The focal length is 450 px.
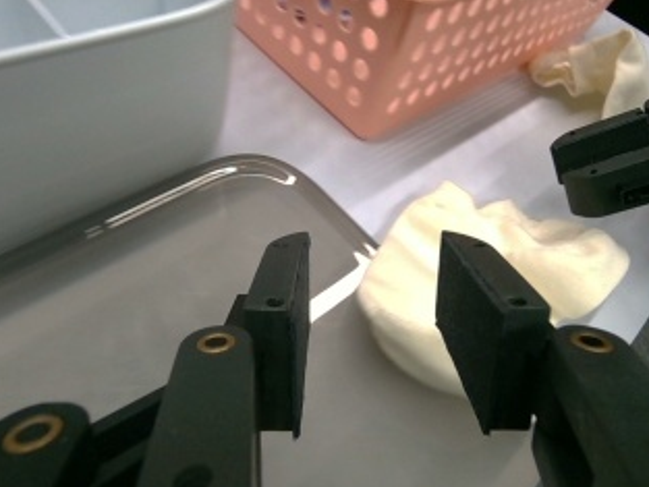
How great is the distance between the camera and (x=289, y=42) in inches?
9.20

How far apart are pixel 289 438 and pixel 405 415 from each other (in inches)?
1.62

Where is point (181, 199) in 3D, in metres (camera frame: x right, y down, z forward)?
(-0.060, -0.018, 0.188)

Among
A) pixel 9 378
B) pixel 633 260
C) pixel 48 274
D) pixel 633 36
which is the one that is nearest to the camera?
pixel 9 378

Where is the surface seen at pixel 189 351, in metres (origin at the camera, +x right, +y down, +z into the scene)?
(-0.019, 0.015, 0.063)

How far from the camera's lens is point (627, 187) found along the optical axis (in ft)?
0.585

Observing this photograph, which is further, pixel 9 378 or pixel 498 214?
pixel 498 214

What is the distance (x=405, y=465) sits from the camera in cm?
14.6

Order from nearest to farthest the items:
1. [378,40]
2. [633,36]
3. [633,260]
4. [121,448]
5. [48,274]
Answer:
[121,448]
[48,274]
[378,40]
[633,260]
[633,36]

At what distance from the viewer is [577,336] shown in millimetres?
69

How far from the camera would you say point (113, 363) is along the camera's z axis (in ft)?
0.477

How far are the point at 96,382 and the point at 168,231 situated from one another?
6.2 cm

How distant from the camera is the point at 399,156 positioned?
23.3cm

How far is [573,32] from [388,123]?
8.17 inches

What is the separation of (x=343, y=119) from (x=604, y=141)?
0.402 ft

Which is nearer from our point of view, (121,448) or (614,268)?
(121,448)

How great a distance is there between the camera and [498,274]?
0.082m

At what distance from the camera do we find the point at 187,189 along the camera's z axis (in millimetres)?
191

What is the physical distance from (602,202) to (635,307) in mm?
60

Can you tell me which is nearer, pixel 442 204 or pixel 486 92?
pixel 442 204

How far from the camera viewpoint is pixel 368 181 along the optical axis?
21.8 cm

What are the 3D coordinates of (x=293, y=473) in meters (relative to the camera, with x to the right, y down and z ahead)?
(-0.010, 0.071, 0.138)

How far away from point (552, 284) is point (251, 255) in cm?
12.2
